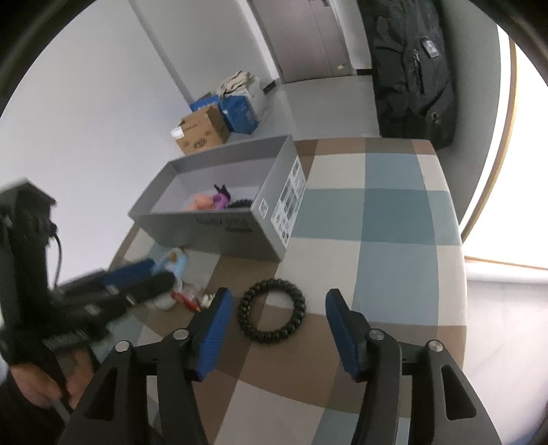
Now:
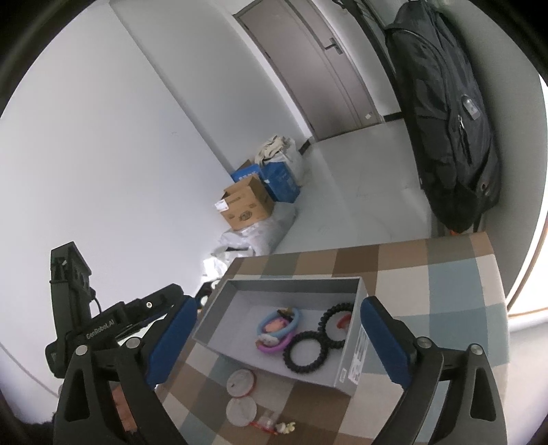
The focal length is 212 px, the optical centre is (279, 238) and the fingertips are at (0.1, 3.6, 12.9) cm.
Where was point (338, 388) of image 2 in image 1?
[258, 223]
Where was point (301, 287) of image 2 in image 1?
[232, 154]
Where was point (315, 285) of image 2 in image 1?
[244, 151]
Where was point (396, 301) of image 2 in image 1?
[330, 177]
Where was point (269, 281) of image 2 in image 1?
[204, 154]
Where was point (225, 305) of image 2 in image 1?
[163, 187]
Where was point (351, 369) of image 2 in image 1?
[276, 214]
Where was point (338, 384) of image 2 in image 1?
[257, 214]
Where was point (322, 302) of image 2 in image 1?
[252, 174]
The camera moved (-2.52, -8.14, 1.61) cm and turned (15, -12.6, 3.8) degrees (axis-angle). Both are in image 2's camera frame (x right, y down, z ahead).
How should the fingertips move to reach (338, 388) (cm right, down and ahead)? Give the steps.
Match in image 1: (258, 223)
Lens distortion: too large to triangulate
Depth by eye ≈ 11.6 cm
Right of the camera ≈ 4.1 cm
Down from the camera ≈ 10.4 cm
From the fingertips = (right, down, depth) - fingertips = (4.1, 10.4, 11.6) - (0.1, 3.6, 12.9) = (4.0, 6.8, -1.3) cm
If I closed now, would that point be between the fingertips? no
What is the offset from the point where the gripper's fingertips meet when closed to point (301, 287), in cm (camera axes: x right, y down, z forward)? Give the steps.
Match in image 1: (232, 154)
Lens distortion: too large to triangulate
Depth by eye ≈ 21.8 cm
Right of the camera = (x - centre x) * depth / focal length = (301 - 279) * 21.8 / 212 = 2.3 cm
Down from the camera = (y - centre y) * depth / focal length = (287 - 238) * 21.8 / 212 = 5.0 cm
From the fingertips = (right, down, depth) - fingertips = (2.3, 5.0, 21.8) - (0.1, 3.6, 12.9) = (2.2, 1.4, 8.9) cm
If I closed now, would that point be between the fingertips? no
